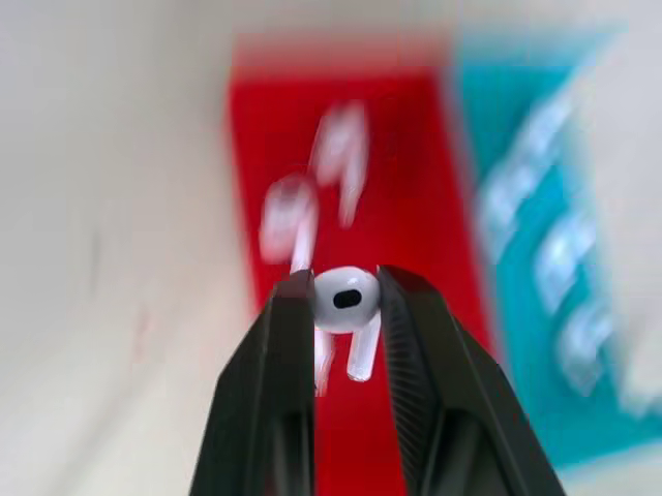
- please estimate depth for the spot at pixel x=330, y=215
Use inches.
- Depth: 6.4 inches.
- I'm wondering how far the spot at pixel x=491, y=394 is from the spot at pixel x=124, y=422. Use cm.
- Roughly 13.1 centimetres.
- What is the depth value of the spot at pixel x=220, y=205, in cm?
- Roughly 15.7 centimetres.
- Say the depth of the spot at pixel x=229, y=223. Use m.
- I'd say 0.157 metres.
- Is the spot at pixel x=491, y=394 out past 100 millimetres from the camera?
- No
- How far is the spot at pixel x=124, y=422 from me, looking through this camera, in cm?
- The camera is 14.2 centimetres from the spot at pixel x=124, y=422.
